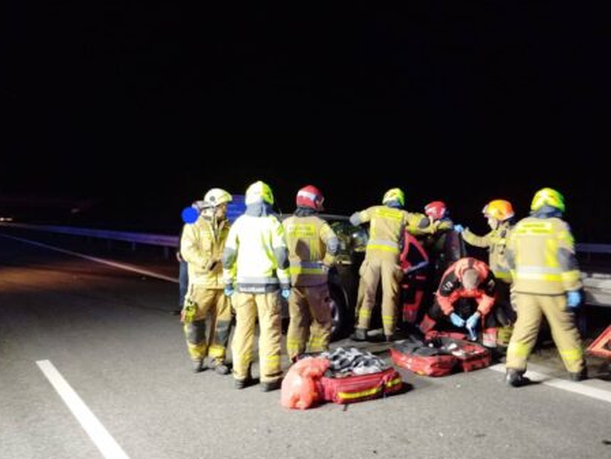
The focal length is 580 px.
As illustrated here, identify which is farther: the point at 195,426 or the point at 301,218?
the point at 301,218

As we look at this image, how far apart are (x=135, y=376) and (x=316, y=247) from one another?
240 cm

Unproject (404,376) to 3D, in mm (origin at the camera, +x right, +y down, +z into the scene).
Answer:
(997, 1479, 5867)

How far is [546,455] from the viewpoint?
3.99 m

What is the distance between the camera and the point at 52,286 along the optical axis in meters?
12.7

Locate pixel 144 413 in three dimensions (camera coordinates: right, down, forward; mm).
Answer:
(-1356, 1552, 4841)

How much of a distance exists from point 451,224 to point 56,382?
5353 mm

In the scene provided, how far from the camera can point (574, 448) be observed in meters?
4.10

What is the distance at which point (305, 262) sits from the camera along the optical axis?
653 centimetres

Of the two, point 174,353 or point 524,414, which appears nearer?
point 524,414

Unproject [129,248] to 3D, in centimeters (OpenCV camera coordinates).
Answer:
(-790, 86, 2577)

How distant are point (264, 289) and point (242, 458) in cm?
188

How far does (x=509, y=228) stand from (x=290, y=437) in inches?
185

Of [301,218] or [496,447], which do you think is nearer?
[496,447]

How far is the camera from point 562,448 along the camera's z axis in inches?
162

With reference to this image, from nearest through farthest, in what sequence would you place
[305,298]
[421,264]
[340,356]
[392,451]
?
[392,451], [340,356], [305,298], [421,264]

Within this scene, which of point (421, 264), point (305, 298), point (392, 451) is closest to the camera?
point (392, 451)

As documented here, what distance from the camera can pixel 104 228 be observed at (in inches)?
1807

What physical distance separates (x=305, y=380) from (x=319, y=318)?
1.63 m

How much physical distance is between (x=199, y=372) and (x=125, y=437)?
1.83 meters

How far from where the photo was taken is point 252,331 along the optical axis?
5660 mm

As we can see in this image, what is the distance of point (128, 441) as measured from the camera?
14.0 ft

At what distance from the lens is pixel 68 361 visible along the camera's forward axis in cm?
649
